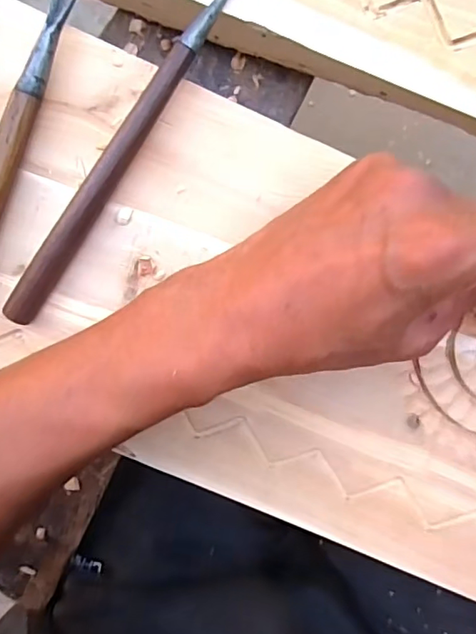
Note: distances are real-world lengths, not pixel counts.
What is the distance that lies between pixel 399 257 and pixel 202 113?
151 millimetres

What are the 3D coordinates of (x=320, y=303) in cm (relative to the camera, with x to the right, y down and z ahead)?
(3.1, -0.5, 19.6)

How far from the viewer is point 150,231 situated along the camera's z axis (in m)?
0.284

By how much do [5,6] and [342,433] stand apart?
30.5 centimetres

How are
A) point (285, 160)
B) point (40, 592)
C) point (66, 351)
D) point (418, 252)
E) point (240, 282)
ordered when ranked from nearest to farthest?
1. point (418, 252)
2. point (240, 282)
3. point (66, 351)
4. point (285, 160)
5. point (40, 592)

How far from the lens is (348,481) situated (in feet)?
0.950

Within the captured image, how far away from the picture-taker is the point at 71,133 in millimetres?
279

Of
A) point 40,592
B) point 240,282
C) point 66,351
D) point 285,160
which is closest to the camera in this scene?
point 240,282

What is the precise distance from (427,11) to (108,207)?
19.4cm

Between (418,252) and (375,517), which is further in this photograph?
(375,517)

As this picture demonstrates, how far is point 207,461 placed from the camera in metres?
0.296

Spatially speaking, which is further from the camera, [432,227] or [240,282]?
[240,282]

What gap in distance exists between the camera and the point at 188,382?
21.2 centimetres

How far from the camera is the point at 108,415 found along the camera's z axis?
0.715ft

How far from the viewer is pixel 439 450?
28.3 cm

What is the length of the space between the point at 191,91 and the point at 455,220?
163mm

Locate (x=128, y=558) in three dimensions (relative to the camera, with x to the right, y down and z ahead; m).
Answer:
(-0.076, 0.167, 0.371)

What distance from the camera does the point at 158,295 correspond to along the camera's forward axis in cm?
22.8

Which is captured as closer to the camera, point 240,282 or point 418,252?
point 418,252

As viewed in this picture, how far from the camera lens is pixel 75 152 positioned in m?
0.280

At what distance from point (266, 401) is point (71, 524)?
0.189 m

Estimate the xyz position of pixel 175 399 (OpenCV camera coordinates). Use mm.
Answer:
(-26, 33, 213)
